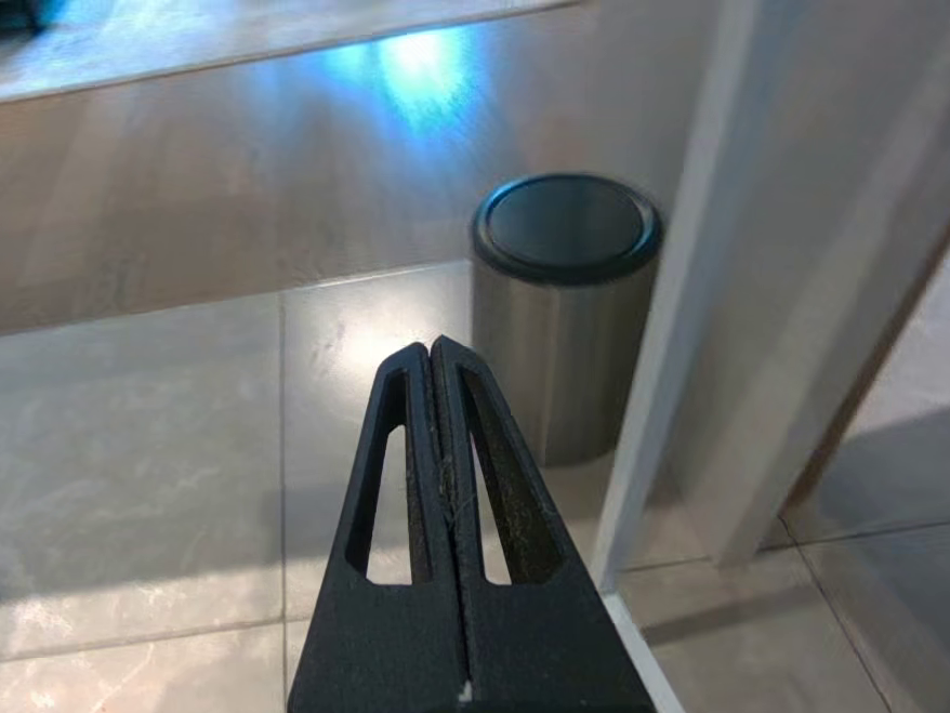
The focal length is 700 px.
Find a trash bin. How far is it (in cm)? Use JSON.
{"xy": [567, 225], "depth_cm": 74.5}
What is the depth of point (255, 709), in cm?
73.5
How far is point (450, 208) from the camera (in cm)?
127.2
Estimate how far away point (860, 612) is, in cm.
73.7
